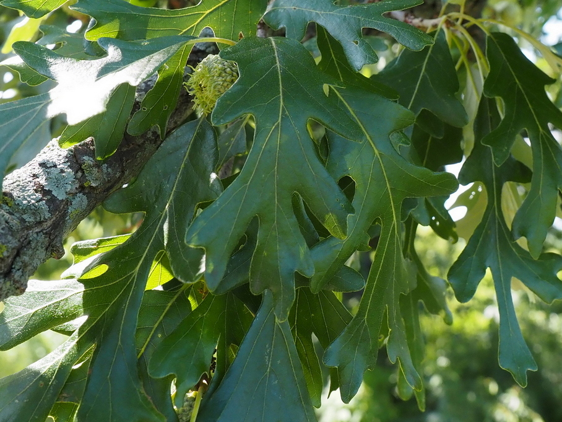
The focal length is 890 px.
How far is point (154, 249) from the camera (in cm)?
36.2
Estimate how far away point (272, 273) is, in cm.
32.8
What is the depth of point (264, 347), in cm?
35.1
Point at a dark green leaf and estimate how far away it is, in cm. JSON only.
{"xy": [370, 206], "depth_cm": 36.4}
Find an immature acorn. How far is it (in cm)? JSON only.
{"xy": [211, 81], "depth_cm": 38.4}
